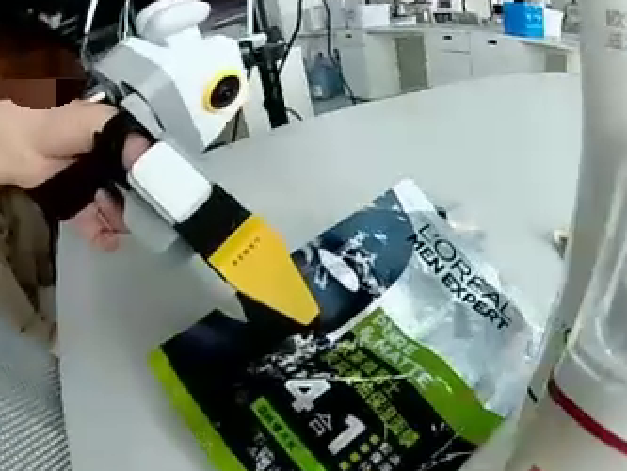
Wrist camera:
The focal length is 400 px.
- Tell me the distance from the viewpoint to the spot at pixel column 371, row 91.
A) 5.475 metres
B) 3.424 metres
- B)
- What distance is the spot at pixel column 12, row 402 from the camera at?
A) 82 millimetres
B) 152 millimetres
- B)
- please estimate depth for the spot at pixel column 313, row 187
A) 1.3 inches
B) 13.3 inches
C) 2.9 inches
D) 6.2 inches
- B)
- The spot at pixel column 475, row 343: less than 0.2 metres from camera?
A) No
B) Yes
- B)
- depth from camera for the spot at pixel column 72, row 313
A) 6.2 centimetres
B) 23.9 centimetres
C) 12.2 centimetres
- B)
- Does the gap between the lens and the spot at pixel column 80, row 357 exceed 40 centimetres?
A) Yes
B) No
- B)
